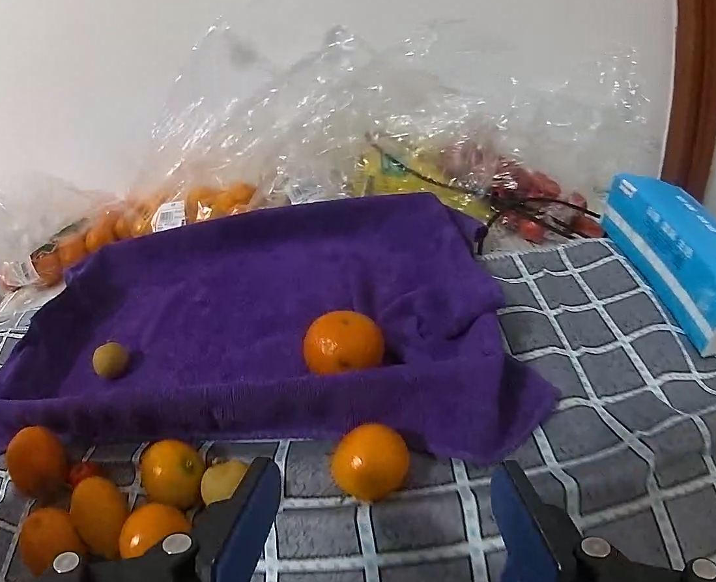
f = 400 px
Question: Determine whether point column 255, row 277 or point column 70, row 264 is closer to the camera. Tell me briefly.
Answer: Point column 255, row 277, it seems.

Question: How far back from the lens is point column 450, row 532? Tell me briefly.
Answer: 0.131 meters.

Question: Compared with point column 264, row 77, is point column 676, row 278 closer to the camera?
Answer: yes

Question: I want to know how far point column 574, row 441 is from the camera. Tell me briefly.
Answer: It's about 0.163 meters away.

